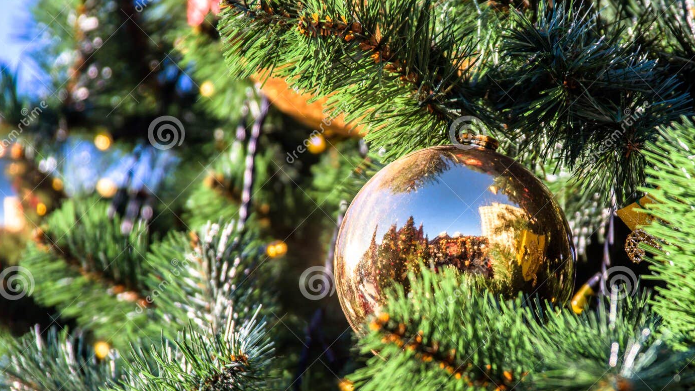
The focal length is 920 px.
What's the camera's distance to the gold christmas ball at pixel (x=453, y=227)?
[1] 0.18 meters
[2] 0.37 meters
[2]
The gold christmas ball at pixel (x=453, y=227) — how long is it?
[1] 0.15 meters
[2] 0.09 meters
[2]
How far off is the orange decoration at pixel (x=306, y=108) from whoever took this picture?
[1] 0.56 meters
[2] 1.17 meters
[1]
